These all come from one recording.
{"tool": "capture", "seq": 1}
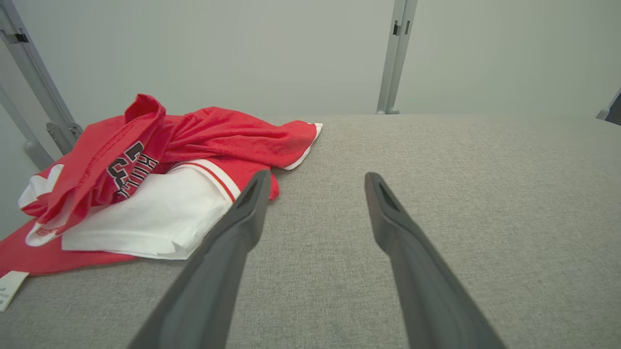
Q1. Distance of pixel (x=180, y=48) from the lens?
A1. 23.7 inches.

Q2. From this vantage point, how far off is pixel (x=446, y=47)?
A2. 26.4 inches.

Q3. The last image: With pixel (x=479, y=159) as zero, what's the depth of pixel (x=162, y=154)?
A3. -3.3 inches.

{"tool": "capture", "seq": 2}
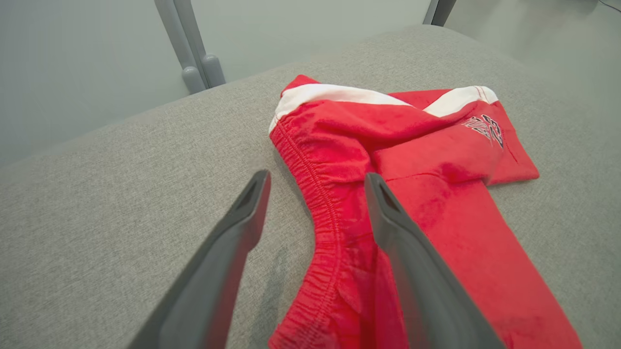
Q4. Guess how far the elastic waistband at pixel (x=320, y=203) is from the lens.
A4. 6.2 inches.

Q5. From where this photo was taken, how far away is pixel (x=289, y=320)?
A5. 5.0 inches.

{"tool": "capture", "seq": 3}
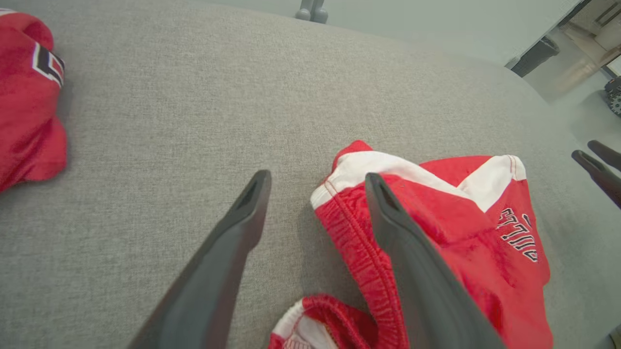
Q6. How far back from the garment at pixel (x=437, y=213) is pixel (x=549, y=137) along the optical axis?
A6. 8.4 inches.

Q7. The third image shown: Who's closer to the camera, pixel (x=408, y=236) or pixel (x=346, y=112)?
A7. Pixel (x=408, y=236).

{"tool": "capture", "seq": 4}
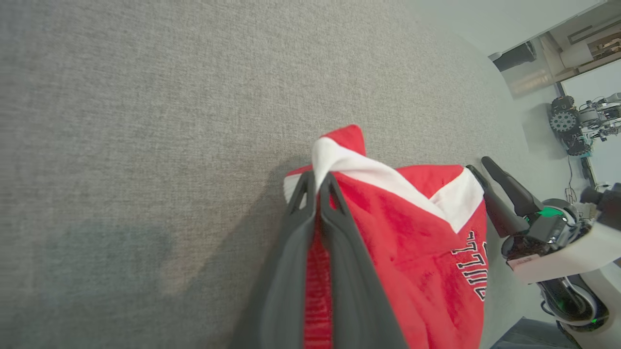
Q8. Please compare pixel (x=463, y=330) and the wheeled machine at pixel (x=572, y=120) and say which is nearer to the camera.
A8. Pixel (x=463, y=330).

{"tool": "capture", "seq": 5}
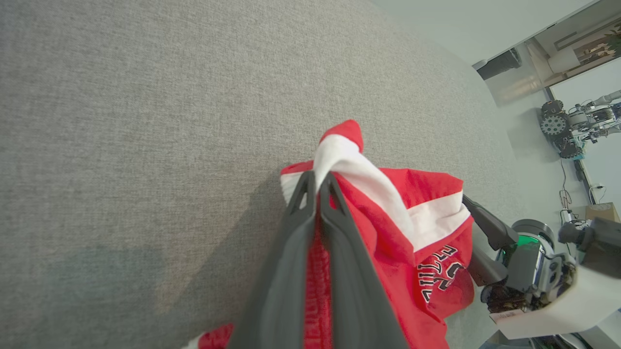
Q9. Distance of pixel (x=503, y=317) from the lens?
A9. 7.0 inches.

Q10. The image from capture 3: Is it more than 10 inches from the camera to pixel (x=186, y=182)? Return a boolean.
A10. False

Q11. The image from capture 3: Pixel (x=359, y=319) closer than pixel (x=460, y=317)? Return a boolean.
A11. False

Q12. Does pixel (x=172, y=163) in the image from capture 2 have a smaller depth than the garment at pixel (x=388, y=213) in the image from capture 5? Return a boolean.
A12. False

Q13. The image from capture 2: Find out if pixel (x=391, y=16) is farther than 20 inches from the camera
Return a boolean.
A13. True

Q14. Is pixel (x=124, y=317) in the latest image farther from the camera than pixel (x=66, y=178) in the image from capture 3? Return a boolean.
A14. False

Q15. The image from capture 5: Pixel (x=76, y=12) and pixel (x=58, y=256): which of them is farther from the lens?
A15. Pixel (x=76, y=12).

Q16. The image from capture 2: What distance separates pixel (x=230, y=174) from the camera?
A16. 7.8 inches.

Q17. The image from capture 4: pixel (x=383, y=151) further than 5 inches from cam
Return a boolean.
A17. True

